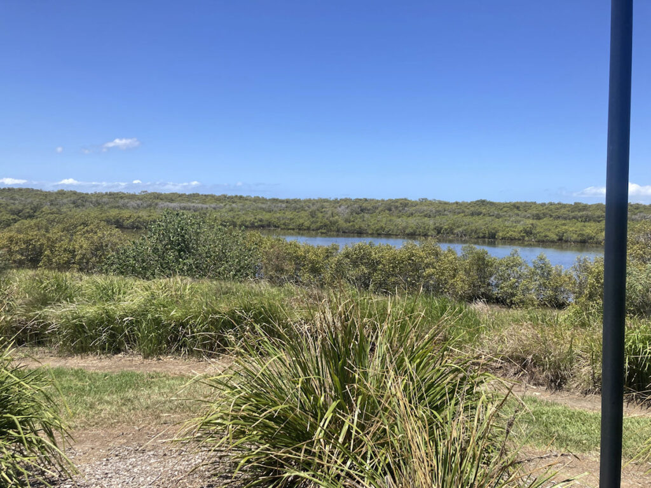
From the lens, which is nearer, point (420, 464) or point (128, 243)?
point (420, 464)

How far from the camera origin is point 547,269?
18578 mm

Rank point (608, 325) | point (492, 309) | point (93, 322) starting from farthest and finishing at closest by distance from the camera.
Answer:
point (492, 309), point (93, 322), point (608, 325)

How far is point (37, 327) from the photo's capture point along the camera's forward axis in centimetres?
791

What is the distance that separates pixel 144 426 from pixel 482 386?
3.18 m

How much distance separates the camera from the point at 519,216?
45.6 m

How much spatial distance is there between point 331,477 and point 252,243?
18.0 m

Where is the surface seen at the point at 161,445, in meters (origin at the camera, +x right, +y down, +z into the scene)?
(-1.37, 1.68, 3.77)

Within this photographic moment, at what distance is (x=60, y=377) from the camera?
6023 mm

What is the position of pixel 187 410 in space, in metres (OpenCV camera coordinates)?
(-1.41, 1.71, 4.64)

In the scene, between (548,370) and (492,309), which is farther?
(492,309)

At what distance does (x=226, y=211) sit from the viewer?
176 ft

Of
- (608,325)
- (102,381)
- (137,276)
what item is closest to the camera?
(608,325)

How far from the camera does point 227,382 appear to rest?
3.23 meters

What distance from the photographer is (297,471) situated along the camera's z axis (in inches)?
90.7

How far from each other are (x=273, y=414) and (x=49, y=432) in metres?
1.45

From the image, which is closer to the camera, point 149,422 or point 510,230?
point 149,422

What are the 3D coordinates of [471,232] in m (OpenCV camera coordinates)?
(11.83, -0.90, 36.66)

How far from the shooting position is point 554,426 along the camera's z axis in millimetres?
4742

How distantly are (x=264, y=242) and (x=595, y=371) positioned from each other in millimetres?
16235

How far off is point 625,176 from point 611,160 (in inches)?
3.7

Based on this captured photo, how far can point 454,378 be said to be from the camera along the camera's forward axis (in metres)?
3.05

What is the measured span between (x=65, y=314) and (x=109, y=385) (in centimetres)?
269
